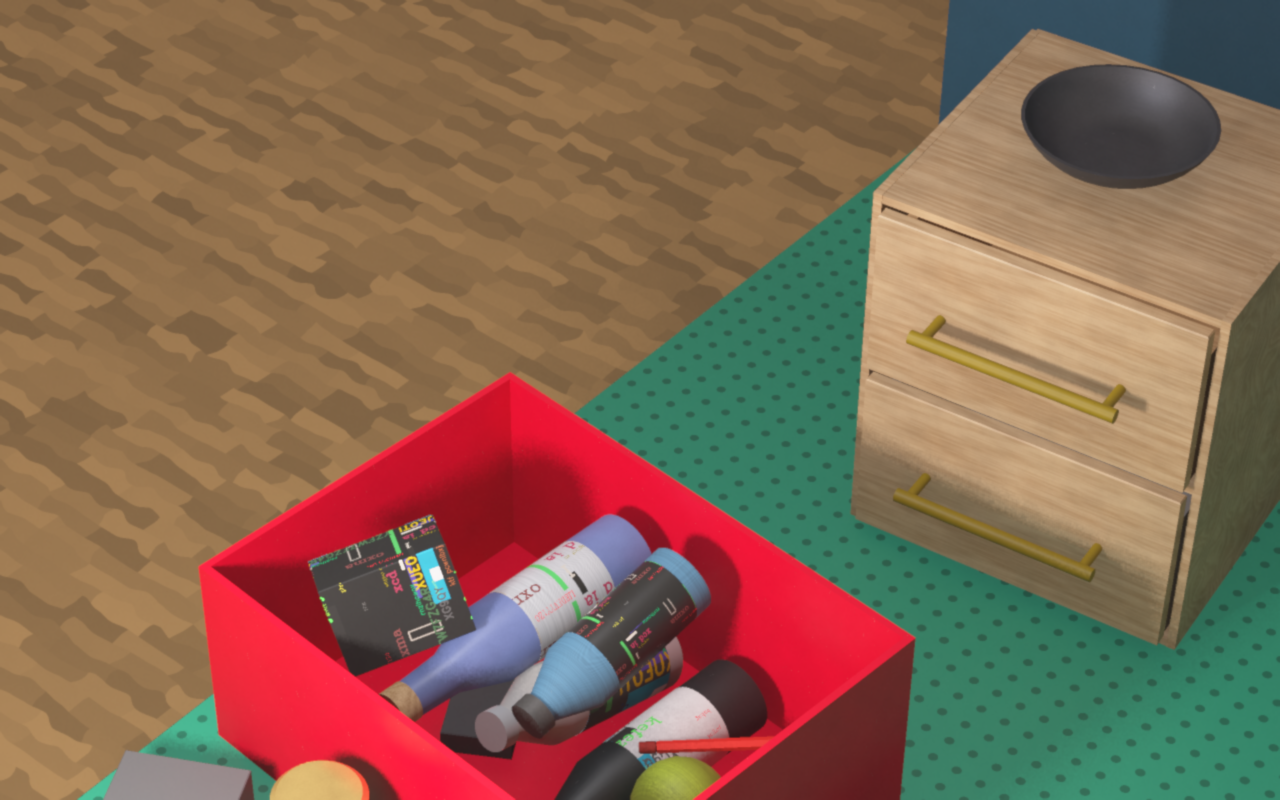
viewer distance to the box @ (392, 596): 206 cm
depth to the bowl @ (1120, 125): 224 cm
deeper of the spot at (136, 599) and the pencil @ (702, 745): The spot at (136, 599)
